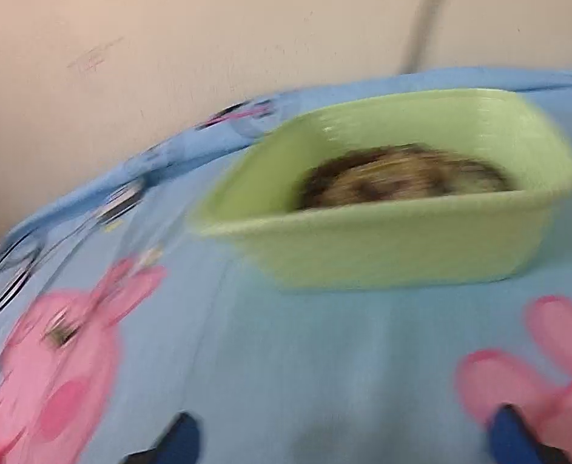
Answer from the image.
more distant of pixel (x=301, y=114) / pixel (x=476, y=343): pixel (x=301, y=114)
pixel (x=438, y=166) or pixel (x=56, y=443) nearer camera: pixel (x=56, y=443)
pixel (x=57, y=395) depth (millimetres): 193
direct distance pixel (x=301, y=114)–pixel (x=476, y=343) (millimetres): 212
